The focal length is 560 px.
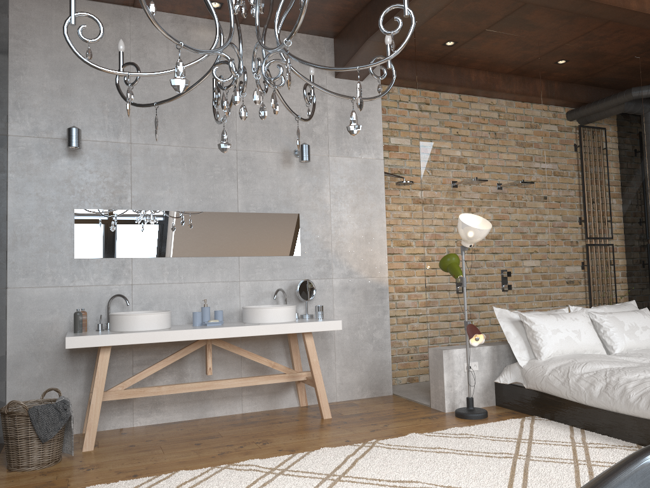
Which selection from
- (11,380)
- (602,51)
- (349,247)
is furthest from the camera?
(602,51)

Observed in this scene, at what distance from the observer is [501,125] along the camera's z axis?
17.1ft

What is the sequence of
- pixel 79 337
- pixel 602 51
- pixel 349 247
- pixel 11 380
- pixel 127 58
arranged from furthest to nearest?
pixel 602 51
pixel 349 247
pixel 127 58
pixel 11 380
pixel 79 337

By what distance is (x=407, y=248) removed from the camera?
595 centimetres

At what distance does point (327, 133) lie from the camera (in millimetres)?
5217

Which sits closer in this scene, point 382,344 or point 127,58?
point 127,58

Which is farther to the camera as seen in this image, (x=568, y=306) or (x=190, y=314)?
(x=568, y=306)

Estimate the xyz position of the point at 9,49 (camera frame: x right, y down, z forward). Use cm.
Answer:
(-237, -146, 423)

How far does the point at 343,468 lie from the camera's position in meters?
3.21

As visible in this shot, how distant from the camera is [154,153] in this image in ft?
15.0

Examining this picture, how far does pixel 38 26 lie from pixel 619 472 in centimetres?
469

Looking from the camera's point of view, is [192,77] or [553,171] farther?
[553,171]

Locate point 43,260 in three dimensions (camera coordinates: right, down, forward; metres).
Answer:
(-2.10, 0.12, 4.21)

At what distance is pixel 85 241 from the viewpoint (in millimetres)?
4324

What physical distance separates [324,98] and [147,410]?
3108mm

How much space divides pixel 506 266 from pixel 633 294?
1.65 m

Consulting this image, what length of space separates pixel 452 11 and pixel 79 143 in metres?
3.25

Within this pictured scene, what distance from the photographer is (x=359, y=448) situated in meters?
3.59

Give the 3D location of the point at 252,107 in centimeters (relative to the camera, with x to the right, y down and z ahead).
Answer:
(-64, -120, 494)

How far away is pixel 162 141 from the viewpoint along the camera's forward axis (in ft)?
15.2

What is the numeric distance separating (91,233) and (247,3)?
7.32 ft

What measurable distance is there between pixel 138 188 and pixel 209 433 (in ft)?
6.49

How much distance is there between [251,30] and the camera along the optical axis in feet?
16.4
